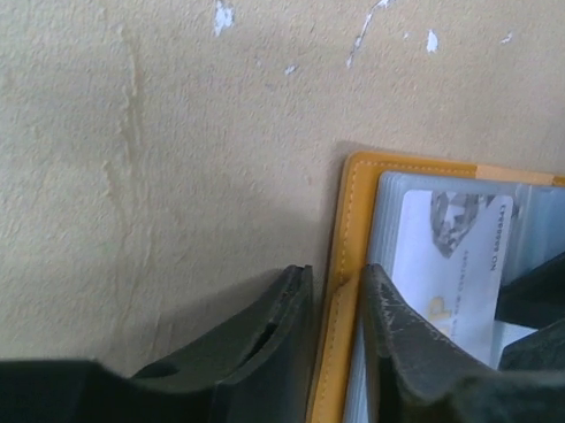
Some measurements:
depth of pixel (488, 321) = 7.0 inches
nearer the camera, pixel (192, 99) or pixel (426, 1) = Pixel (192, 99)
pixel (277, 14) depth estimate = 5.4 inches
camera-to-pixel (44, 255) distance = 4.9 inches
